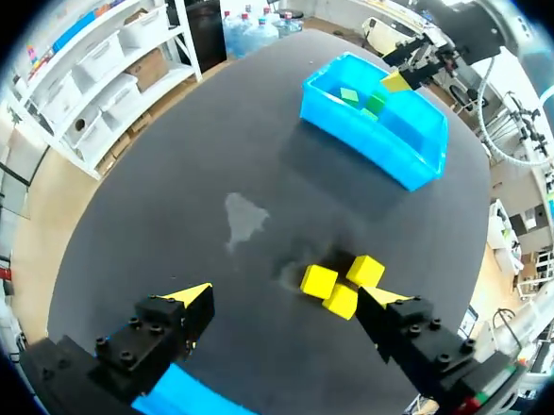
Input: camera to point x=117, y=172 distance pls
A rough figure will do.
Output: That's 26 cm.
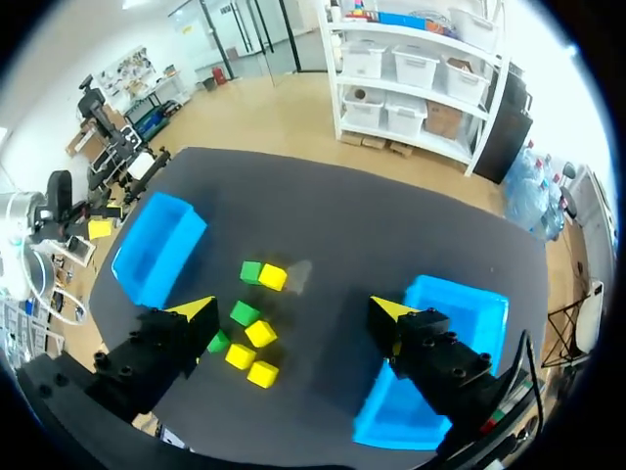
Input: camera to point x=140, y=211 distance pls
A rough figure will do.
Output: That's 51 cm.
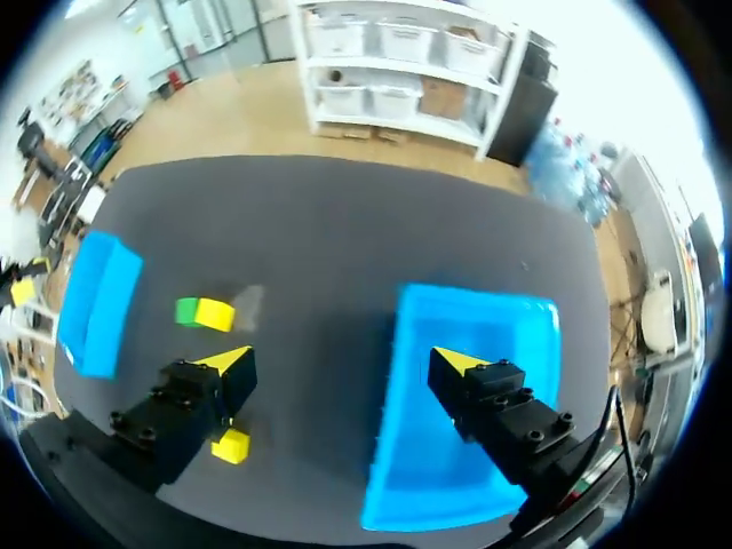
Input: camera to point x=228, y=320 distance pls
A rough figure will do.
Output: That's 25 cm.
